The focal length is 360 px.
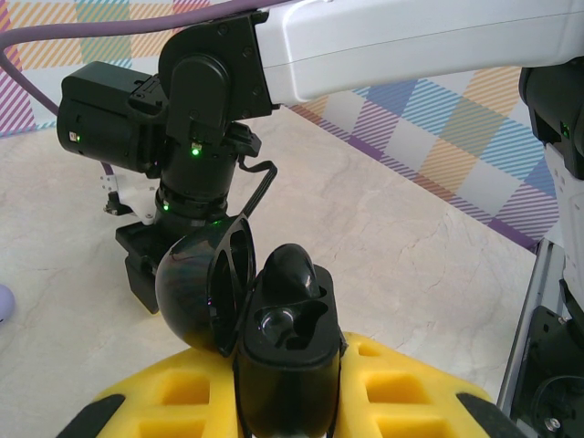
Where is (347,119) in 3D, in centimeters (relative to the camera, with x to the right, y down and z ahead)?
(14.0, -23.4, 83.0)

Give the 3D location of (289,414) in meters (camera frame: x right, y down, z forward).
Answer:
(0.001, 0.034, 0.062)

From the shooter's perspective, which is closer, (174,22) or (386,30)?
(386,30)

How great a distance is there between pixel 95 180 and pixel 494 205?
710 mm

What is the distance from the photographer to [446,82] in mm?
674

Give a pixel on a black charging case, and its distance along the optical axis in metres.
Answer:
[286, 374], 0.060 metres

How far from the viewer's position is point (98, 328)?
1.129 ft

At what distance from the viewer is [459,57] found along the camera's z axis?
202 mm

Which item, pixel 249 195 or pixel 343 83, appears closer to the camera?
pixel 343 83

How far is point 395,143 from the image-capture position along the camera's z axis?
78.2 cm

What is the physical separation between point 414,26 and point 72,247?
402mm

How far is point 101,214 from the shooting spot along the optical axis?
17.75 inches

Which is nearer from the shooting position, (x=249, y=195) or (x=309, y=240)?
(x=309, y=240)

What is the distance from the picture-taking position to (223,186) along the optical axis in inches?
11.24

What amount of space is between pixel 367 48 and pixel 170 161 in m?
0.158

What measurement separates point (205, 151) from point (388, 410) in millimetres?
229

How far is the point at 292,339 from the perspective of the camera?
0.072 meters

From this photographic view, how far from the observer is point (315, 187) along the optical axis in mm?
613
